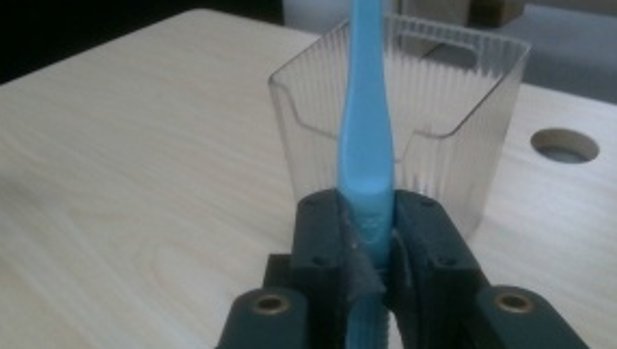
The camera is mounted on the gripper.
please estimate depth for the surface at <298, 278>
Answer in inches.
Roughly 2.8 inches
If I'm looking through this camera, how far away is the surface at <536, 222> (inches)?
Roughly 11.9 inches
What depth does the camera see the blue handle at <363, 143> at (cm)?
Roughly 8.3 centimeters
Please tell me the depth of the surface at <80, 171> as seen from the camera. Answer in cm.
Roughly 38.7 centimeters
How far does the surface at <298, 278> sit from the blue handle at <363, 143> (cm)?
Roughly 2.7 centimeters
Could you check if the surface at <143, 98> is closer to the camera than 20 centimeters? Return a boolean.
False
